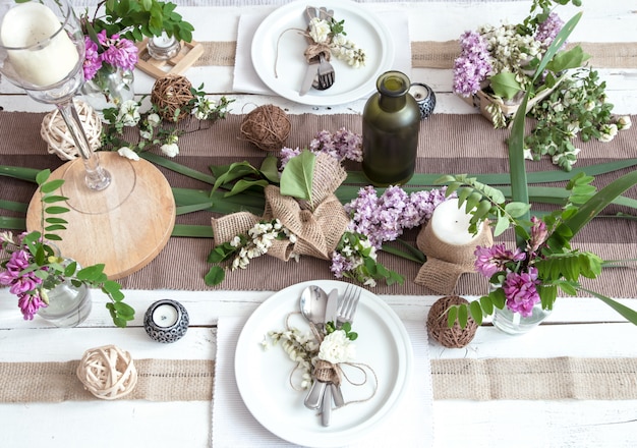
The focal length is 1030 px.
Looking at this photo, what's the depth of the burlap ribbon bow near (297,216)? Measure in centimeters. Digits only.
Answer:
159.1
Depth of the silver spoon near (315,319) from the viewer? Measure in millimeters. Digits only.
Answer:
1534
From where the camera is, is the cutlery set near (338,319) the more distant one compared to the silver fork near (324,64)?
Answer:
no
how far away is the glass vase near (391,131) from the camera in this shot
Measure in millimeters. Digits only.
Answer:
1577
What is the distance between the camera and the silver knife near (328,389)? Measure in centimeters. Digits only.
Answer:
147.2
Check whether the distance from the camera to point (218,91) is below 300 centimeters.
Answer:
yes
